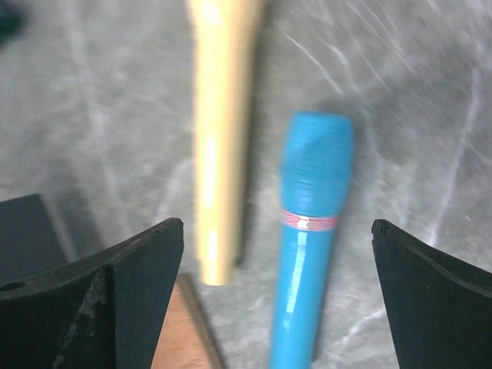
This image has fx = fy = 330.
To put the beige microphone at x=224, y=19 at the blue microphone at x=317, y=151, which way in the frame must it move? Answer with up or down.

down

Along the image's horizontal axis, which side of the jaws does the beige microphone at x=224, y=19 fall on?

left

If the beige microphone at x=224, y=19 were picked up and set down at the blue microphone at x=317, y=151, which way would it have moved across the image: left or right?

right

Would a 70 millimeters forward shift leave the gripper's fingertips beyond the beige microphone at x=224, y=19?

No

